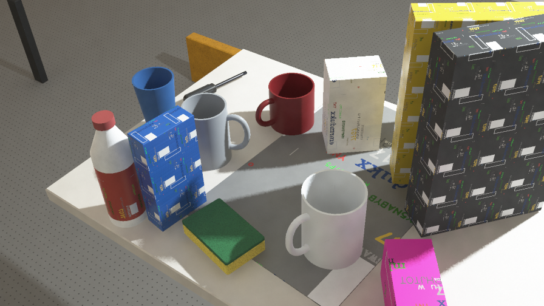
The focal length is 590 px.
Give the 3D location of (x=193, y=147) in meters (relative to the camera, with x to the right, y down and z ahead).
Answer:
(-0.114, -0.008, 0.868)

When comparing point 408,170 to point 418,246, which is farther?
point 408,170

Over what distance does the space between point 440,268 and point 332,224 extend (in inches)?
7.20

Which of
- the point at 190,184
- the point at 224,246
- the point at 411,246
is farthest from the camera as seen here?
the point at 190,184

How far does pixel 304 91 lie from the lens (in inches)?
42.99

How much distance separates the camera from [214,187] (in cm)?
97.5

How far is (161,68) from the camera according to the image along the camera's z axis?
3.442 feet

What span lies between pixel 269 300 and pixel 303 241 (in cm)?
9.7

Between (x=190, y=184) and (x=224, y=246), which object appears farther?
(x=190, y=184)

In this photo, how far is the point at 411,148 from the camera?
0.91 m

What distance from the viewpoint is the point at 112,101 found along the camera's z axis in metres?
2.65

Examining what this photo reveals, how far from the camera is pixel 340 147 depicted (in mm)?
1020

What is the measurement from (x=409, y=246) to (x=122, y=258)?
1390mm

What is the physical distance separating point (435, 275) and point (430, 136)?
18.0 cm

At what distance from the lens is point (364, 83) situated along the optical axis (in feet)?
3.07

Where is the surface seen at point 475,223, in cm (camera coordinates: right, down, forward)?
(30.6, 10.6, 89.0)

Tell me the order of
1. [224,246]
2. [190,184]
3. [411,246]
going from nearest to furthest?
1. [411,246]
2. [224,246]
3. [190,184]

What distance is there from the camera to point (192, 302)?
183.1 centimetres

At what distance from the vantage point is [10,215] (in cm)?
213.8

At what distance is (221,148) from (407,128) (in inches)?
11.99

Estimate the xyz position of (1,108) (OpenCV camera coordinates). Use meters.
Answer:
(-1.200, -0.195, 2.633)

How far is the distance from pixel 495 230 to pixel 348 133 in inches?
10.88
